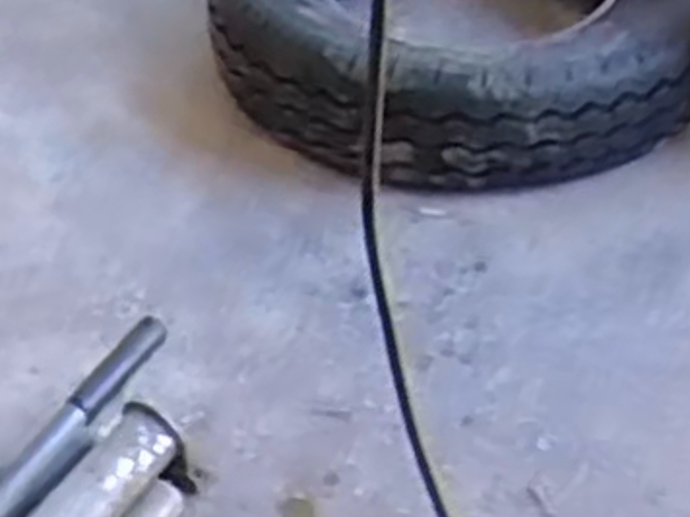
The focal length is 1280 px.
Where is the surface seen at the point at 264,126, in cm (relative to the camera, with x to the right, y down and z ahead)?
(-9.4, -15.2, 148.4)

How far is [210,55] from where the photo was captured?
150.5cm

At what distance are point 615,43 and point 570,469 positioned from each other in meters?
0.468

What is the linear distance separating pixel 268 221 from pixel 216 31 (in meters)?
0.258

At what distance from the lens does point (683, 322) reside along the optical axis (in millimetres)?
1295

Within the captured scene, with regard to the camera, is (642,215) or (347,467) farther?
(642,215)

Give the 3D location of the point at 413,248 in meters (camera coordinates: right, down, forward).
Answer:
(0.072, -0.010, 1.375)

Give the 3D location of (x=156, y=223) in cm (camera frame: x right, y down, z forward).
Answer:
(-21.0, -3.9, 140.9)

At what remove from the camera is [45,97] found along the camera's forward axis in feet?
5.345

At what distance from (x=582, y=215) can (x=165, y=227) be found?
45.2 cm

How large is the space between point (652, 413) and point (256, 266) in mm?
421

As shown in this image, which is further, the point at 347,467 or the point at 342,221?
the point at 342,221

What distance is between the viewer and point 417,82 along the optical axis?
4.450 feet

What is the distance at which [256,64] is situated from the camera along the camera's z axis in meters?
1.461

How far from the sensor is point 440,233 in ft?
4.591

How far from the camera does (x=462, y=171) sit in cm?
139.7

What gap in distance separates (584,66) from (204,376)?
0.504 meters

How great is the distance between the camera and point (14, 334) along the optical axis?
1.274 meters

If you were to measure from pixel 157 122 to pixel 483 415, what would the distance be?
0.546 metres

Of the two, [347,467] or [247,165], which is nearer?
[347,467]

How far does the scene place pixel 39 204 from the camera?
4.756 feet
